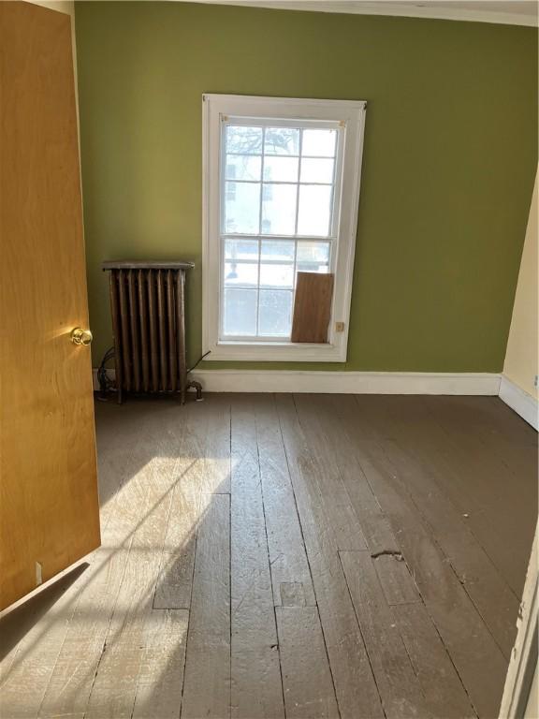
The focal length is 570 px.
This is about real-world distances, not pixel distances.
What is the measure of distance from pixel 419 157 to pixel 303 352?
5.09 feet

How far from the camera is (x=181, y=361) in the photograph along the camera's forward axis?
3.91 m

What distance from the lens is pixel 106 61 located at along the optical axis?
11.7 ft

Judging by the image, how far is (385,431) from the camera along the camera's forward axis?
3705 mm

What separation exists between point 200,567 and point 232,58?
3.04 meters

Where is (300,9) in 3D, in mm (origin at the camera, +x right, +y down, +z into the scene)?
(195, -2169, 3564)

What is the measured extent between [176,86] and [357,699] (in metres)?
3.46

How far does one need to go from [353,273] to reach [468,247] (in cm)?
85

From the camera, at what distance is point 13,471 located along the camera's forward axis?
1.95 metres

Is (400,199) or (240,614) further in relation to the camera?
(400,199)

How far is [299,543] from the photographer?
8.31ft

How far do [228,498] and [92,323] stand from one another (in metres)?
1.84

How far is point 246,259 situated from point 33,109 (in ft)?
7.66

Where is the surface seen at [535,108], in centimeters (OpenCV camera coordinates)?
(178, -168, 384)

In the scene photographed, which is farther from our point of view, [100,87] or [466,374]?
[466,374]

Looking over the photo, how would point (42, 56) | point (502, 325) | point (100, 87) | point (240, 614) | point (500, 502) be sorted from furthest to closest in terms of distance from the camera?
point (502, 325) > point (100, 87) > point (500, 502) > point (240, 614) > point (42, 56)

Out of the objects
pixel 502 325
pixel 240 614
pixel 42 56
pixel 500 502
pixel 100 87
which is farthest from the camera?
pixel 502 325

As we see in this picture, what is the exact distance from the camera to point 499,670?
6.29 ft

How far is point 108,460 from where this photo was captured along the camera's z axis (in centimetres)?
318

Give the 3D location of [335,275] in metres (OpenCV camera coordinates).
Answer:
(0.47, -0.59, 4.07)

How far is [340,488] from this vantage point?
9.82 ft

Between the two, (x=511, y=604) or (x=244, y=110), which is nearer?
(x=511, y=604)

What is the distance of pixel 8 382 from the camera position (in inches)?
73.3
